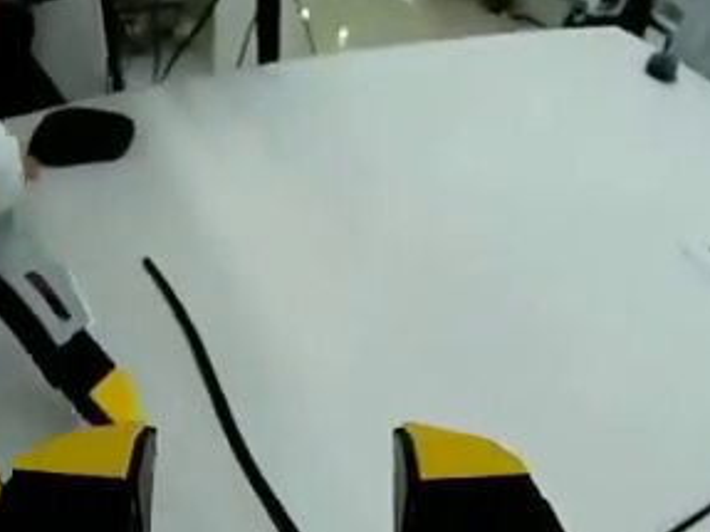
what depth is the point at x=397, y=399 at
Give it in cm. 30.2
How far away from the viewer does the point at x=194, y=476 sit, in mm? 248
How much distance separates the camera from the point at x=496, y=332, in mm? 347
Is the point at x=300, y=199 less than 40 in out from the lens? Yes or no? yes
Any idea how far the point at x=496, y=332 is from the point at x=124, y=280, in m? 0.252
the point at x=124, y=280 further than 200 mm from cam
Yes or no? yes
